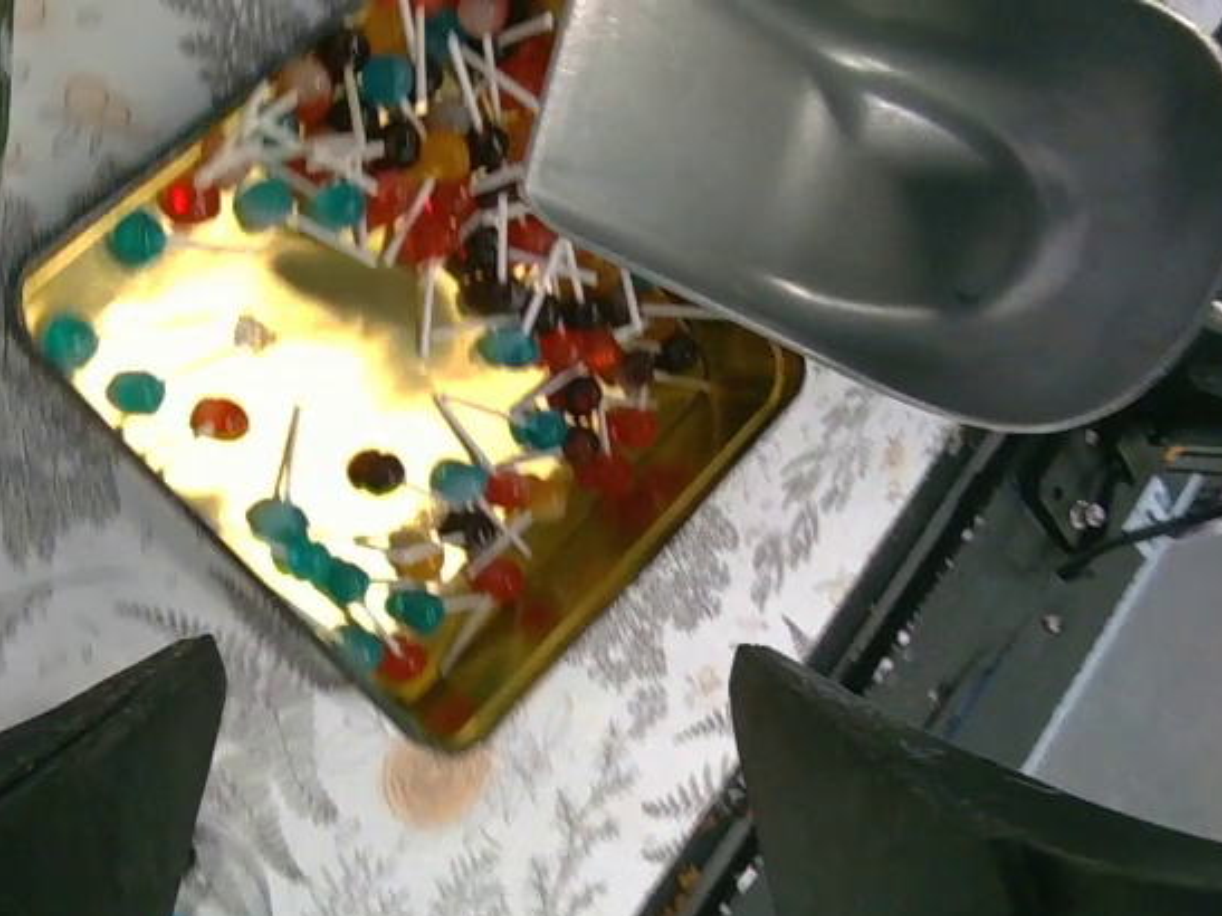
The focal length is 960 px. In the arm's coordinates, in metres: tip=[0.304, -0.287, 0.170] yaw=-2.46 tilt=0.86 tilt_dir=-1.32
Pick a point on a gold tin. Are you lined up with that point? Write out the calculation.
Gold tin: pixel (258, 318)
Spot straight below the gripper: (253, 560)
Gap right in the picture: about 0.004 m
Gap up in the picture: about 0.070 m
Picture right, in the arm's axes = (cos(yaw), sin(yaw)) = (cos(-2.46), sin(-2.46)) = (-0.777, -0.630)
Picture up, in the arm's axes = (-sin(yaw), cos(yaw)) = (0.630, -0.777)
Move = gap right * picture right + gap up * picture up = 0.004 * (-0.777, -0.630) + 0.070 * (0.630, -0.777) = (0.041, -0.057) m
New position = tip + move = (0.304, -0.287) + (0.041, -0.057) = (0.345, -0.344) m
Distance to move = sqrt(0.041^2 + (-0.057)^2) = 0.070 m
Lined up (within 0.02 m)? 0.070 >= 0.02, so no
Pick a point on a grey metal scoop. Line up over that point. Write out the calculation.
Grey metal scoop: pixel (928, 179)
Spot straight below the gripper: (253, 560)
Gap right in the picture: about 0.118 m
Gap up in the picture: about 0.092 m
Picture right, in the arm's axes = (cos(yaw), sin(yaw)) = (cos(-2.46), sin(-2.46)) = (-0.777, -0.630)
Picture up, in the arm's axes = (-sin(yaw), cos(yaw)) = (0.630, -0.777)
Move = gap right * picture right + gap up * picture up = 0.118 * (-0.777, -0.630) + 0.092 * (0.630, -0.777) = (-0.034, -0.146) m
New position = tip + move = (0.304, -0.287) + (-0.034, -0.146) = (0.270, -0.433) m
Distance to move = sqrt((-0.034)^2 + (-0.146)^2) = 0.150 m
Lined up already (within 0.02 m)? 0.150 >= 0.02, so no
